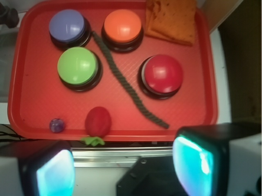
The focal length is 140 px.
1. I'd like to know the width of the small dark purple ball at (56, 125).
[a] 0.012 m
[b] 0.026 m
b
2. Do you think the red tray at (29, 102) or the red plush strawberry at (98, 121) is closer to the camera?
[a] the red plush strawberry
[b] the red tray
a
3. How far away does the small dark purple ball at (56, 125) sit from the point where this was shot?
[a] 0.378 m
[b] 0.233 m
b
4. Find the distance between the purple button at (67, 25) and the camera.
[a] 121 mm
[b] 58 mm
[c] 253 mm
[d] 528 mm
c
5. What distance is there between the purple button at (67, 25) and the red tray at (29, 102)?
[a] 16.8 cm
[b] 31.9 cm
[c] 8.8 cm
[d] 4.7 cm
a
